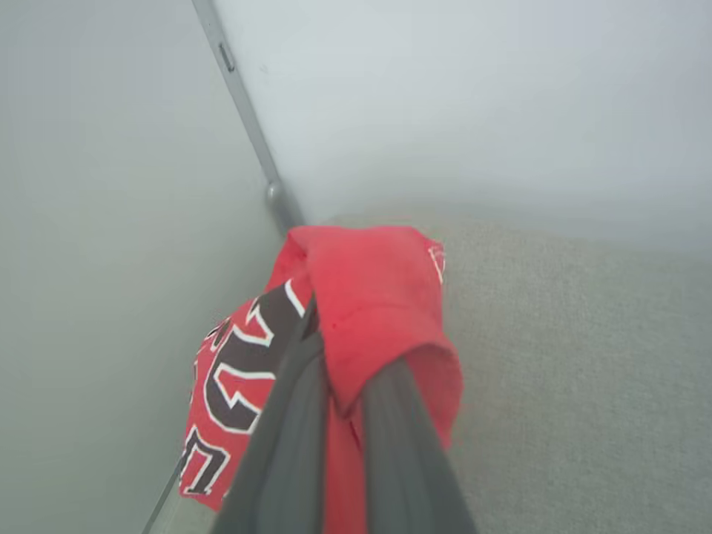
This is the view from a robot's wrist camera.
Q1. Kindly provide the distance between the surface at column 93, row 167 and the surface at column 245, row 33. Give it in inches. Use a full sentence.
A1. Measured point to point, the surface at column 93, row 167 and the surface at column 245, row 33 are 10.5 inches apart.

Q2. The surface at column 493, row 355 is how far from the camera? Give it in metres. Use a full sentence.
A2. The z-distance from the camera to the surface at column 493, row 355 is 0.291 metres.

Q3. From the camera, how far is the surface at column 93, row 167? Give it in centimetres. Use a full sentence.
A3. In camera coordinates, the surface at column 93, row 167 has a depth of 33.4 centimetres.

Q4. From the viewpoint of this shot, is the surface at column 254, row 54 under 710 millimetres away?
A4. yes

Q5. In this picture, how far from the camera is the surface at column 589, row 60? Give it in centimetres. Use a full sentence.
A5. The range from the camera to the surface at column 589, row 60 is 33.8 centimetres.

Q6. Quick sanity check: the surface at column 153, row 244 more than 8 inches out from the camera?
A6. yes

